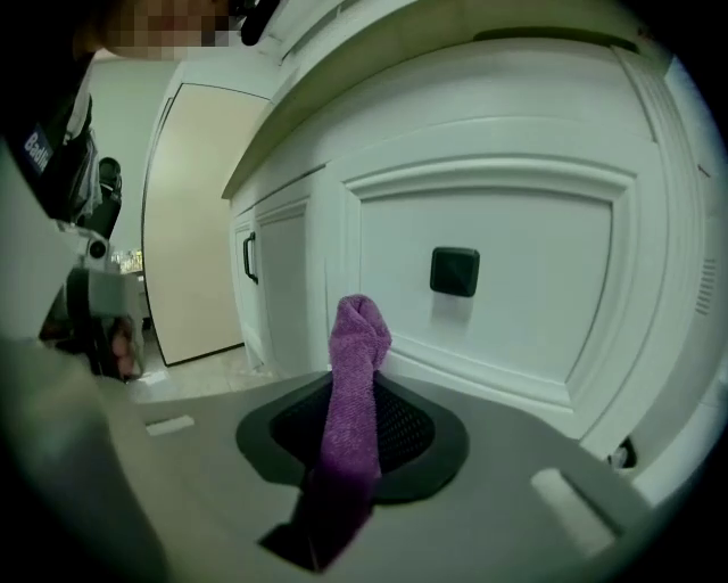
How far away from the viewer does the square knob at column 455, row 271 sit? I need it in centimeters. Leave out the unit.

10.9

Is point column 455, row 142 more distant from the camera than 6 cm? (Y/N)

Y.

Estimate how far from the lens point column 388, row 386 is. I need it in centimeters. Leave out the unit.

8.7

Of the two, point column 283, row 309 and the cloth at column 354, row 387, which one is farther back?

point column 283, row 309

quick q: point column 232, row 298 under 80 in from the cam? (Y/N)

Y.

